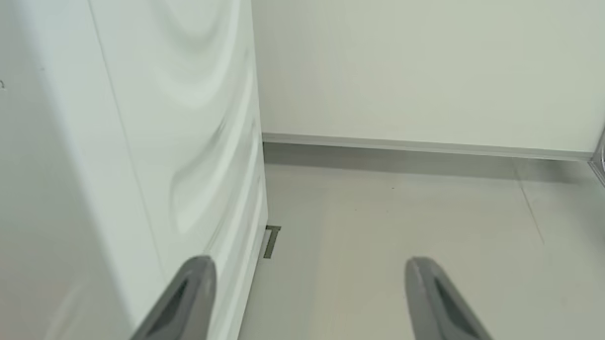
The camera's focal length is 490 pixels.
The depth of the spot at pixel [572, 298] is 0.650 metres.
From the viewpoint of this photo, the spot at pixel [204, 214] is 0.428 metres away.
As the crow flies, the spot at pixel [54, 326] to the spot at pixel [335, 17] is 0.626 metres.
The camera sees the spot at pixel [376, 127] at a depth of 0.861 metres.
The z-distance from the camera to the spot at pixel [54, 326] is 0.291 metres.
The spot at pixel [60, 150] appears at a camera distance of 0.224 metres.
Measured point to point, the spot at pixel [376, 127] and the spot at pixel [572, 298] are 0.407 metres apart.
